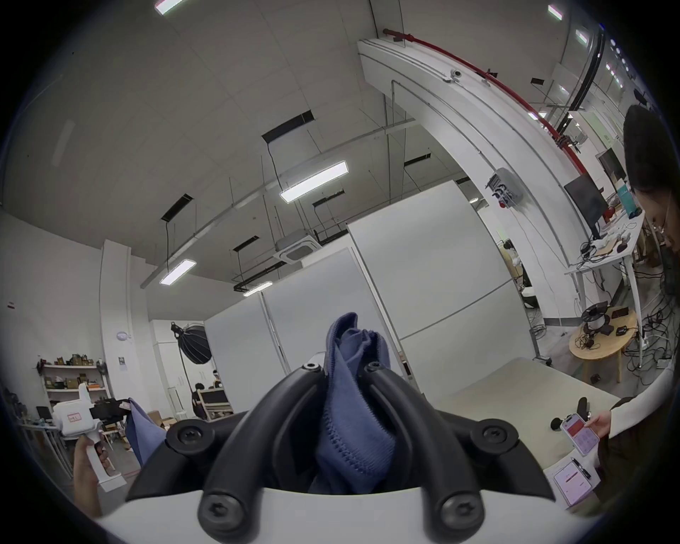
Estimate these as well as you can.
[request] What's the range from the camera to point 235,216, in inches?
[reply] I'd estimate 225.6 in.
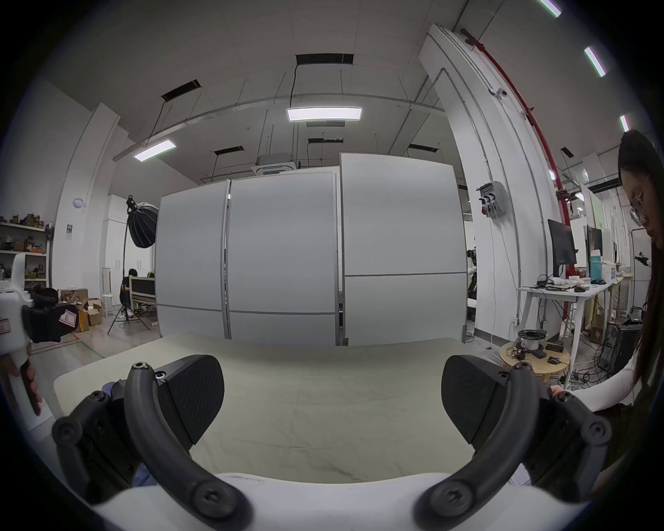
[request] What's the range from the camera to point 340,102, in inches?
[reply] I'd estimate 138.6 in.
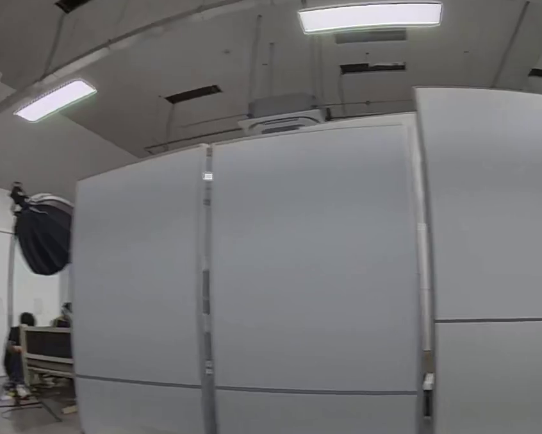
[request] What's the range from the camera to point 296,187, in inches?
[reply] I'd estimate 67.1 in.
